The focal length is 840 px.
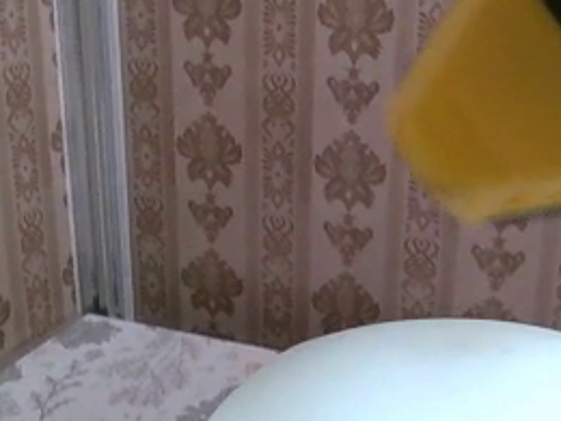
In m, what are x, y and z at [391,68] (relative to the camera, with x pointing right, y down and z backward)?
(0.096, -0.122, -0.714)

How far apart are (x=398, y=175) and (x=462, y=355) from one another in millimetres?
668

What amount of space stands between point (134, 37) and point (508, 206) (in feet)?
2.295

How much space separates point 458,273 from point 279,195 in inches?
7.17

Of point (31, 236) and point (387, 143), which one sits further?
point (31, 236)

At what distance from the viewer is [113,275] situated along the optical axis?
88.6 cm

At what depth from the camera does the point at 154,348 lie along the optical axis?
775 mm

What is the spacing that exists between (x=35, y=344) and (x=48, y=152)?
0.579 feet

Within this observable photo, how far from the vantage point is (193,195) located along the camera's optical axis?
0.838m

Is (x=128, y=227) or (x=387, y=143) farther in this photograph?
(x=128, y=227)

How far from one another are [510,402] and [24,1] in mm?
759

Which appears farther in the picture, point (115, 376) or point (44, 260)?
point (44, 260)

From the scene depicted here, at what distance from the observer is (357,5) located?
0.711 m

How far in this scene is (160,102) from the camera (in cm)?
82.1

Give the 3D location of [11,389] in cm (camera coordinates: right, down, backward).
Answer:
(-21.2, 14.4, -71.6)

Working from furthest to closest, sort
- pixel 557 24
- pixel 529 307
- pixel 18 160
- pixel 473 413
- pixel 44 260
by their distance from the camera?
pixel 44 260 > pixel 18 160 > pixel 529 307 > pixel 557 24 > pixel 473 413

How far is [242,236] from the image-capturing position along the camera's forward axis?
828 millimetres

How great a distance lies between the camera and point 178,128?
822 mm

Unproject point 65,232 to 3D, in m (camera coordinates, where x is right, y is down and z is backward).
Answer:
(-0.204, 0.021, -0.859)

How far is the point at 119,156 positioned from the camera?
85.2cm

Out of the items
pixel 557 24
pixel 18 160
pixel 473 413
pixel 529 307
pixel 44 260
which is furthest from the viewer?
pixel 44 260

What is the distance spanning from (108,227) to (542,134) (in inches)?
29.21

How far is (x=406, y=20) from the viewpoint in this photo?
69.7cm
